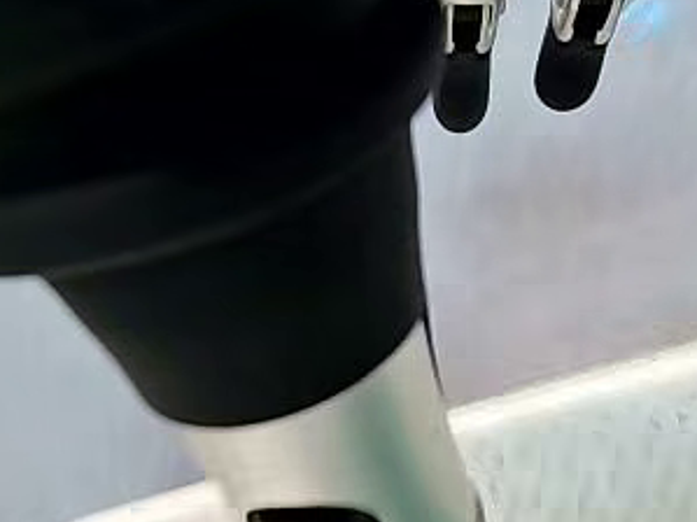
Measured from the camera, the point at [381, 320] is 8cm away.
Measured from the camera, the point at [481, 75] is 21cm away.
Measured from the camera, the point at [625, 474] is 29cm away.
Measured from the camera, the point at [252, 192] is 6cm away.
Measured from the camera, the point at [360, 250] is 7cm away.
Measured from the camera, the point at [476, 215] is 44cm away.
